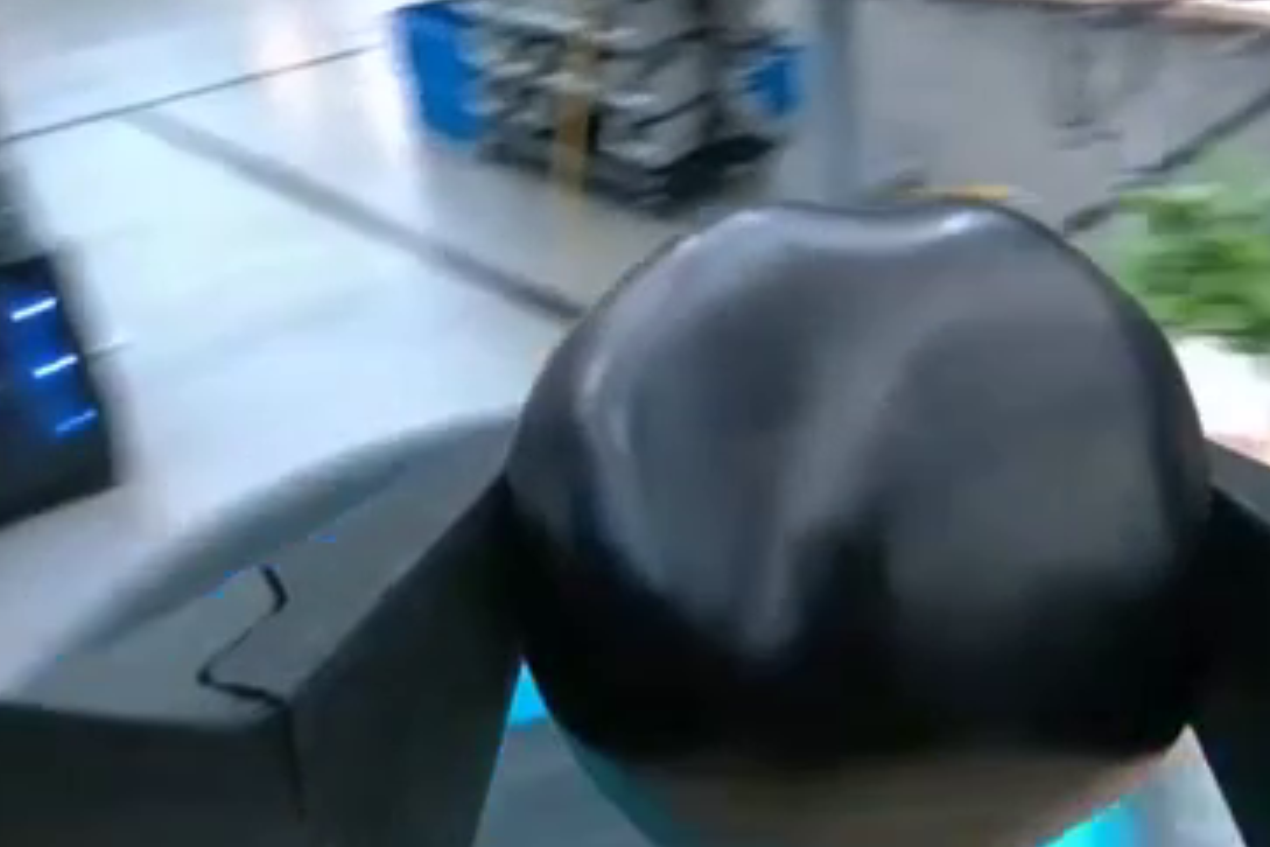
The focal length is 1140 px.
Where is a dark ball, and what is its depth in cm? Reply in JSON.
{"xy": [841, 488], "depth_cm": 7.9}
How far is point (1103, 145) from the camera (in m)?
3.374
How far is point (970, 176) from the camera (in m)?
3.234
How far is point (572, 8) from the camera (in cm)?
320.8
